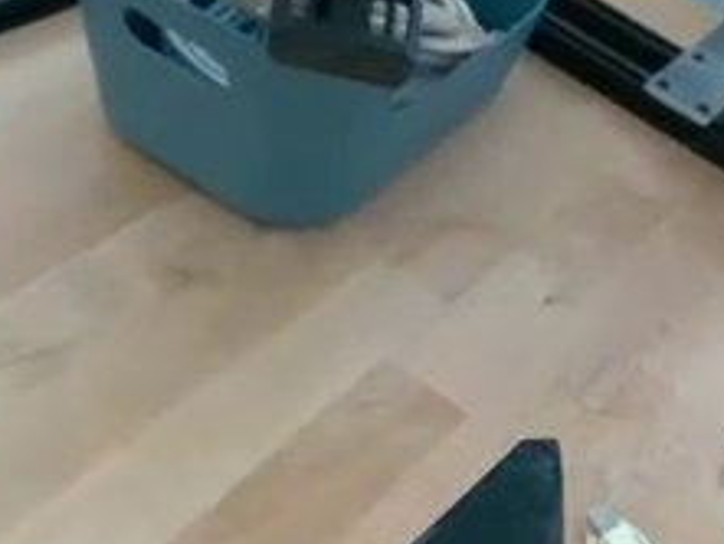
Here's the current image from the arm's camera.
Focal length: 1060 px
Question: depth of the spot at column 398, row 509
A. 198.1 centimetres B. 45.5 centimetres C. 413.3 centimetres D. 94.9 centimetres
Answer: B

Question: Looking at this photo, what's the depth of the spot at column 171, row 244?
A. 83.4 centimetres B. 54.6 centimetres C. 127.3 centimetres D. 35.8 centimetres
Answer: B

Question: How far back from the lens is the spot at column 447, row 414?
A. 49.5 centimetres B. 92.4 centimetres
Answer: A

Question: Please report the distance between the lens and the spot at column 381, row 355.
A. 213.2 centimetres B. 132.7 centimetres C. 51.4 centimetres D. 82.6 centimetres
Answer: C

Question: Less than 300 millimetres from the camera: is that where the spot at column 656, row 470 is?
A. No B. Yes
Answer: A

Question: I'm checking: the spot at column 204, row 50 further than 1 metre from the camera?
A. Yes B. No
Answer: B

